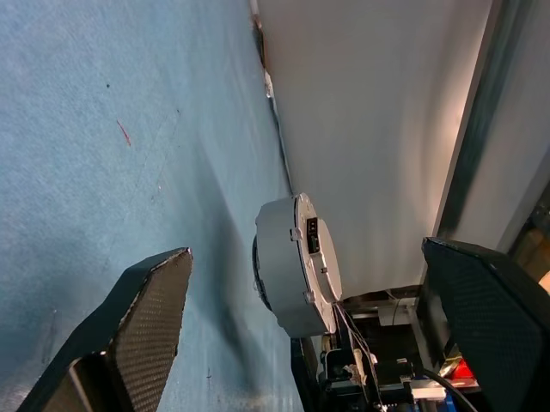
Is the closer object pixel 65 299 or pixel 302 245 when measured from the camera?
pixel 65 299

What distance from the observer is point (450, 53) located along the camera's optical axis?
752mm

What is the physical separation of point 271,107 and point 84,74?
0.671m

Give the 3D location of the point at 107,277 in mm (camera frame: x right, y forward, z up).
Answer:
(-65, 128, -26)

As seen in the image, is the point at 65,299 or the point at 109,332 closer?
the point at 109,332

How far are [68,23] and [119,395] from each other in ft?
0.420

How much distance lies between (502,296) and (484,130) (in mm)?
916

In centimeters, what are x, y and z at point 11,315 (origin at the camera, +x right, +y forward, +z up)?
(-7.0, 8.7, -2.8)

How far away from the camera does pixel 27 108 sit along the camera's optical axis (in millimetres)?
99

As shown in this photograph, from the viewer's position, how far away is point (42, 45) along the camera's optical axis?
10.8 cm

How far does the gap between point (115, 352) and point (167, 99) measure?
0.174 meters

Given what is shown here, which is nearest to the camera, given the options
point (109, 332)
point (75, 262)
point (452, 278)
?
point (109, 332)

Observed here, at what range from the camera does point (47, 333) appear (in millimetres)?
97

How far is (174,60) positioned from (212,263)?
0.140m

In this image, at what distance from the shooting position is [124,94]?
15.5 cm

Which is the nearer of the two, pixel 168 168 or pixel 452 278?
pixel 452 278

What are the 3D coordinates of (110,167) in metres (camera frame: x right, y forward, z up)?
(-0.069, 0.139, 0.017)

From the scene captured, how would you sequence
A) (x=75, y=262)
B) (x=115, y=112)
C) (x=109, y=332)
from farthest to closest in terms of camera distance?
(x=115, y=112) → (x=75, y=262) → (x=109, y=332)

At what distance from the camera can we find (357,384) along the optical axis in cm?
22.8

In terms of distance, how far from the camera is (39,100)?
104 mm

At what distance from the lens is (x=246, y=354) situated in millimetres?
281

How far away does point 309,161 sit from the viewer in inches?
33.30

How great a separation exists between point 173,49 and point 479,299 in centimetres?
22.5
